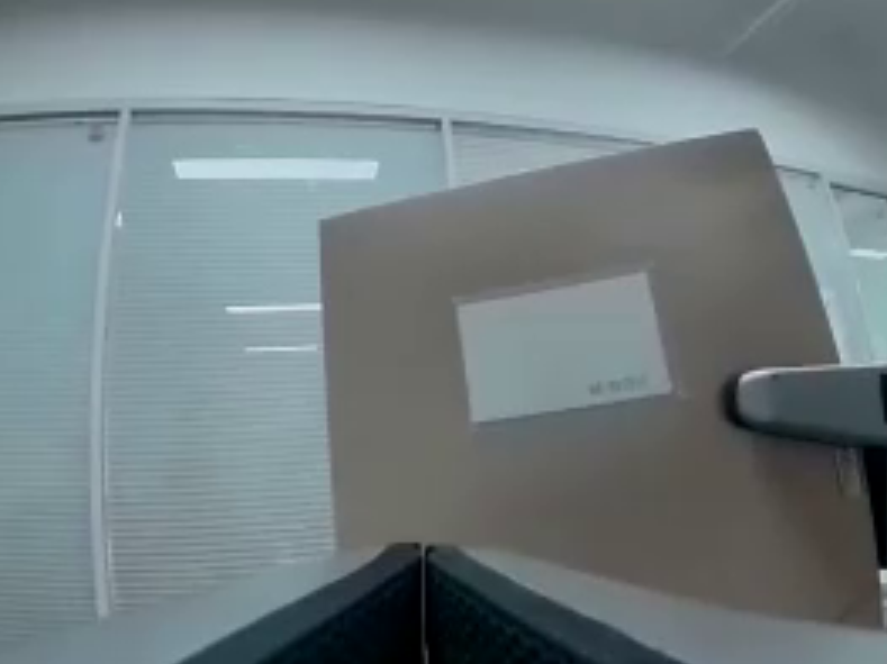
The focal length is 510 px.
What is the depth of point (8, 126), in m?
1.420
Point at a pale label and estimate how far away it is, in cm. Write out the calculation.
Position in the image: (564, 345)
Opposite edges: (464, 366), (660, 331)
Size in the image = √((660 − 464)² + (366 − 331)²) = 199 px
True size ≈ 8.8 cm
Distance from the camera = focal length × true size ÷ size in the image = 510 × 8.8 ÷ 199 = 22.6 cm
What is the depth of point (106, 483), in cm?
125.3
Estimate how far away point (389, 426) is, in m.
0.218
